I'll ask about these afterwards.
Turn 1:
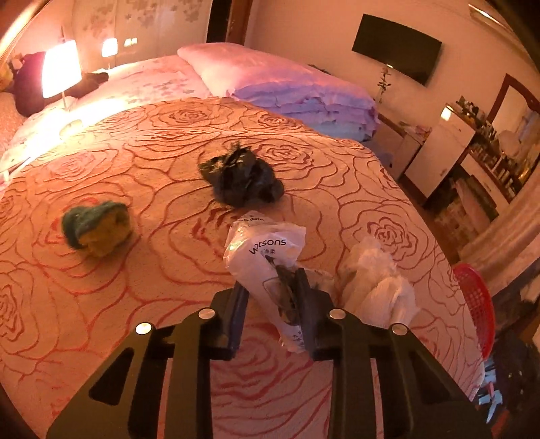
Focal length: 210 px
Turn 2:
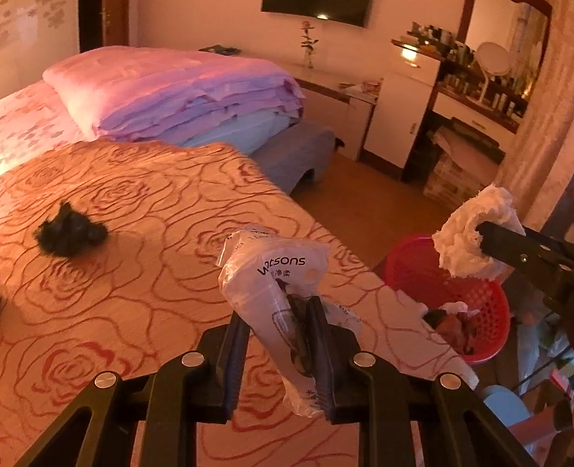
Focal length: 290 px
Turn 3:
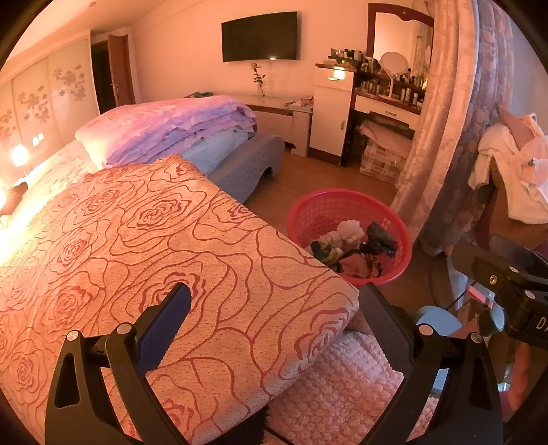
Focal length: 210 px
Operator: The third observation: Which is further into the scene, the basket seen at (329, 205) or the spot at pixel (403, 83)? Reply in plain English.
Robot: The spot at pixel (403, 83) is further.
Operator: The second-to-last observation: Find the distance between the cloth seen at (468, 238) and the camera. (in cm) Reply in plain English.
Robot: The depth is 13.9 centimetres.
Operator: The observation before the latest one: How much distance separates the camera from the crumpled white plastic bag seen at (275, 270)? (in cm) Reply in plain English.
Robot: It's 10.3 centimetres away.
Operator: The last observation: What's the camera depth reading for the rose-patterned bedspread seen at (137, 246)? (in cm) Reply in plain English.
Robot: Estimated at 21.5 centimetres.
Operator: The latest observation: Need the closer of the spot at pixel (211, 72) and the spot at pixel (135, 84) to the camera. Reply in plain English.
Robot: That would be the spot at pixel (211, 72).
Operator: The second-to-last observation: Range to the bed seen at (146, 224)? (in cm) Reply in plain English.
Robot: Looks like 26.2 centimetres.
